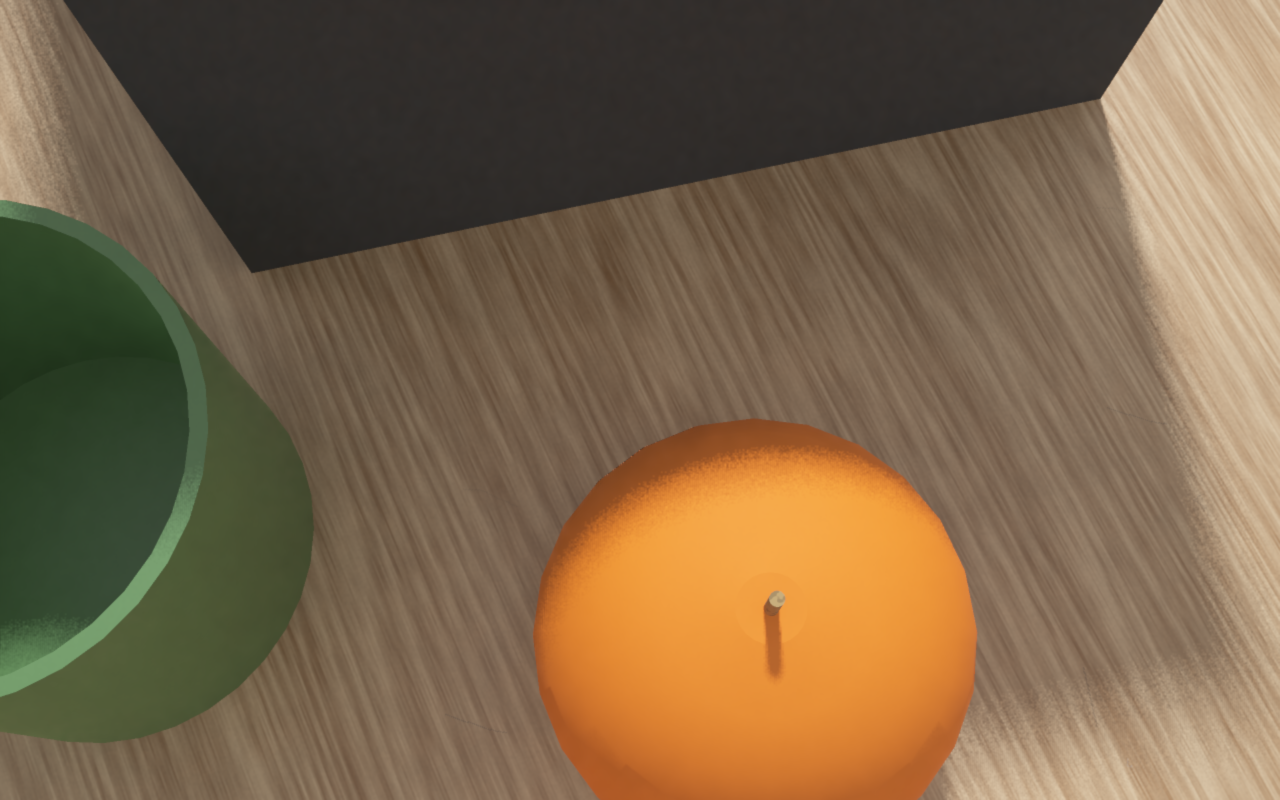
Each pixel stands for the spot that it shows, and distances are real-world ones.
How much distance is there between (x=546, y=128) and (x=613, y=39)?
1.28 inches

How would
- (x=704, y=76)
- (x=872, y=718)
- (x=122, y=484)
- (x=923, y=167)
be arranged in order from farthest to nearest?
(x=923, y=167), (x=122, y=484), (x=704, y=76), (x=872, y=718)

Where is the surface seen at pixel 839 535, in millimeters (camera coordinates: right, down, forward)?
(33, 22, 240)

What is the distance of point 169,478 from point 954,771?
6.90 inches

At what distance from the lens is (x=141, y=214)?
0.333 meters

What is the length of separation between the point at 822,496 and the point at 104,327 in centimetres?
15.4

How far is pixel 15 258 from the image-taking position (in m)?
0.264

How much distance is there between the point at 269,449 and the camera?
0.279m

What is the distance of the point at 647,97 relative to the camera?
0.291 m

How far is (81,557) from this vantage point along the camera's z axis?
12.07 inches

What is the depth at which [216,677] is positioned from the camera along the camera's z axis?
0.286m

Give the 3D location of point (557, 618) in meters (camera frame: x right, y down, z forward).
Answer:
(-0.014, 0.038, 0.251)

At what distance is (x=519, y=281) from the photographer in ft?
1.078

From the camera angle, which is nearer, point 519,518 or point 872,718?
point 872,718

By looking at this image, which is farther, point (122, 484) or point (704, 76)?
point (122, 484)

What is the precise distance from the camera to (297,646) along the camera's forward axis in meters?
0.306

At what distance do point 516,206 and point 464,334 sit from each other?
0.031 meters

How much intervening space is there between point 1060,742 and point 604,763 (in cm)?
10.8

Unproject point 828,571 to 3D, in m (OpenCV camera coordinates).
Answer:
(0.031, 0.028, 0.237)

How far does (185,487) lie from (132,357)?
0.098 m

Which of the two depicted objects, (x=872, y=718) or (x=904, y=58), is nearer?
(x=872, y=718)

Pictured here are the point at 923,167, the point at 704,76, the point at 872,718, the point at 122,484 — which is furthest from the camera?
the point at 923,167

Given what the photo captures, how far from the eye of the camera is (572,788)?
29.8 centimetres
